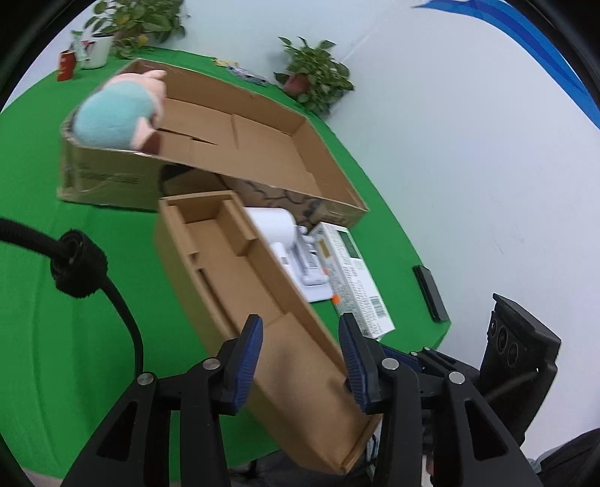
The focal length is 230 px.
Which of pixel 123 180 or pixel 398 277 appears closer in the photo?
pixel 123 180

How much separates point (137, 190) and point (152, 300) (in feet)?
0.383

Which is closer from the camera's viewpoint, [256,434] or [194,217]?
[256,434]

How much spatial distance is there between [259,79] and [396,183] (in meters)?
0.764

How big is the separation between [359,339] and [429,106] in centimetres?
93.9

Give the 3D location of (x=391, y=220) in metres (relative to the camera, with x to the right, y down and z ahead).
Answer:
(0.295, -0.123, 0.691)

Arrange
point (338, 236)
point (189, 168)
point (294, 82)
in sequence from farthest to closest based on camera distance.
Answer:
point (294, 82), point (338, 236), point (189, 168)

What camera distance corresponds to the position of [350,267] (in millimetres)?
311

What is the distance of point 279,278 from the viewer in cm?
20.2

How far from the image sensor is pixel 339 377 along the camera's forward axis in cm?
17.5

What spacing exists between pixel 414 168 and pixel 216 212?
0.747 m

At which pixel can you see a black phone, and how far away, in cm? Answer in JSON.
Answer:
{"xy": [431, 289], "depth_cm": 53.0}

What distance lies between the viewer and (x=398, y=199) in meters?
0.759

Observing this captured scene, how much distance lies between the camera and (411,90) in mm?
674

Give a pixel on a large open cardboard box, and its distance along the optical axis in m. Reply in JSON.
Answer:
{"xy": [240, 150], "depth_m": 0.379}

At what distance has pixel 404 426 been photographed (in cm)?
4.5

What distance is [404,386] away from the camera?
0.199 ft

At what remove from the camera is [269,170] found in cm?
39.3

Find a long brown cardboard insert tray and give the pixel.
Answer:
(240,274)

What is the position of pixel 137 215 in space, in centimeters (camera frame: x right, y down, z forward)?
(-17.4, -4.7, 19.9)
